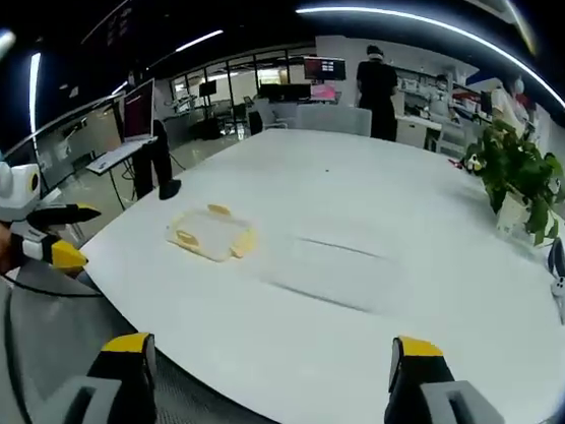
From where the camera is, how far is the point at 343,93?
3.665m

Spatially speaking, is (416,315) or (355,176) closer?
(416,315)

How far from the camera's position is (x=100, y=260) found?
34.3cm

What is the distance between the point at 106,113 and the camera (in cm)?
338.1

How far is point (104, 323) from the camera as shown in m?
0.223

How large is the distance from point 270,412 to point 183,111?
562.0cm

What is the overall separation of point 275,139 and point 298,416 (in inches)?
40.12

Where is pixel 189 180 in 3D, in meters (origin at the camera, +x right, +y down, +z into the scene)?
(-0.300, -0.108, 0.647)

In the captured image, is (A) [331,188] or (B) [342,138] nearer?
(A) [331,188]

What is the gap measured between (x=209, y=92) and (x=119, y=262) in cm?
470.9

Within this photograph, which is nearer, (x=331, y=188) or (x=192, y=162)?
(x=331, y=188)

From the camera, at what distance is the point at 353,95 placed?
3626mm

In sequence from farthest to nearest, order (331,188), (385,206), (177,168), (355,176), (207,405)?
(177,168), (355,176), (331,188), (385,206), (207,405)

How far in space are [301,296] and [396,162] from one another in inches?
26.15

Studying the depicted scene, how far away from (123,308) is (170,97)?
593.5 cm

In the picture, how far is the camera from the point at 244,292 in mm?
284

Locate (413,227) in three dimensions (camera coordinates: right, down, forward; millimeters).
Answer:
(272, 25, 386)

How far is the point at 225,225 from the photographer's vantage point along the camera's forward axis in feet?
1.387

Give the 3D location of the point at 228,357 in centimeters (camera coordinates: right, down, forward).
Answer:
(-6.2, 16.8, 20.1)

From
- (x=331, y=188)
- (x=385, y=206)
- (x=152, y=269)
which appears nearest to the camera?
(x=152, y=269)

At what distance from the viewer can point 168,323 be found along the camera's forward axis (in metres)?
0.235

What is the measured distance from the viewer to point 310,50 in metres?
3.467

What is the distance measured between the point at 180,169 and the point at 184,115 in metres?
2.279
